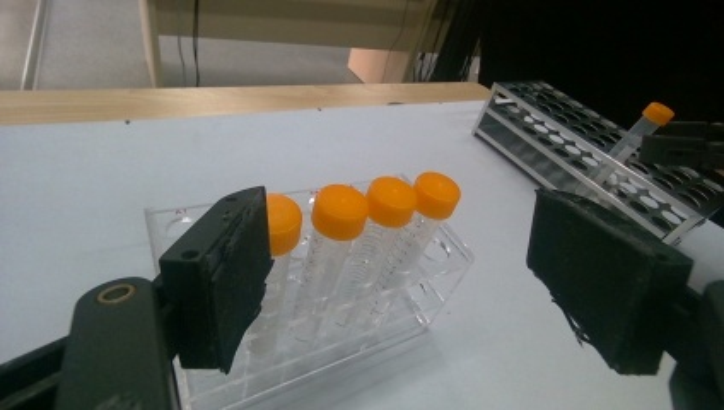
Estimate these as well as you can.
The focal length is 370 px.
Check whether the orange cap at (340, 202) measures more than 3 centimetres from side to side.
no

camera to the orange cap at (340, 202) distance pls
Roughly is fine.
14 centimetres

